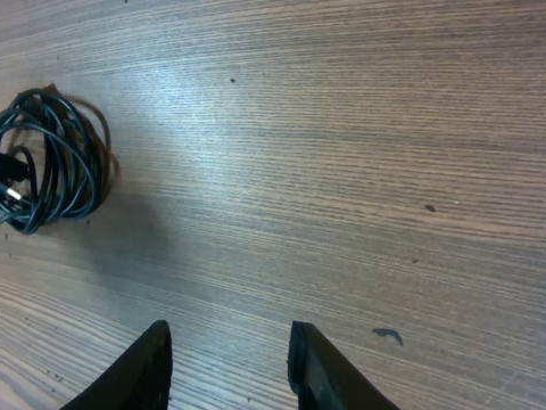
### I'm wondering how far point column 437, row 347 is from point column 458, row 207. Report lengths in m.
0.086 m

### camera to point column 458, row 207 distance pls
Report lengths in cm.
22.6 cm

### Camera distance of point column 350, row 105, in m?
0.243 m

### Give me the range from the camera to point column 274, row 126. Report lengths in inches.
10.3 in

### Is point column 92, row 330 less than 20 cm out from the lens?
no

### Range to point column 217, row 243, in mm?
284 mm

